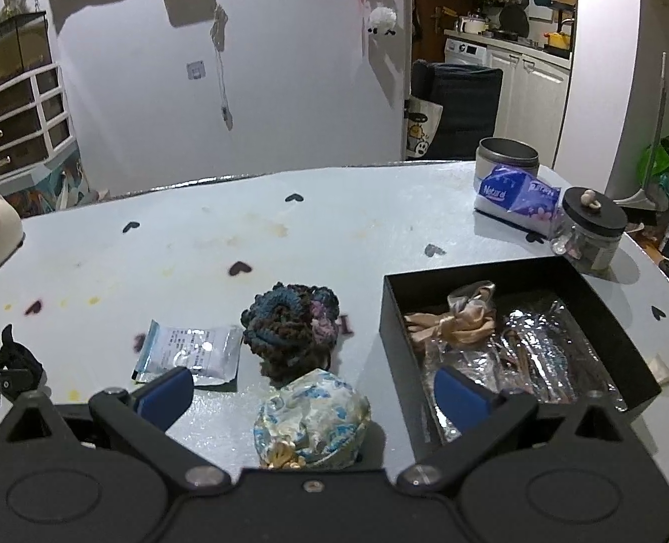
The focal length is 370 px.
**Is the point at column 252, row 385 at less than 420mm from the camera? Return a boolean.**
True

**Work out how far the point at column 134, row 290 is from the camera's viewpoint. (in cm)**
40.0cm.

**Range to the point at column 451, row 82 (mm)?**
1172mm.

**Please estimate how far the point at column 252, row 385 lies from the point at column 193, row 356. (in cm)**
6.3cm.

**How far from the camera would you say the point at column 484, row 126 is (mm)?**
1316mm.

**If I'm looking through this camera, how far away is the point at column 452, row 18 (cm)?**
251.0cm.

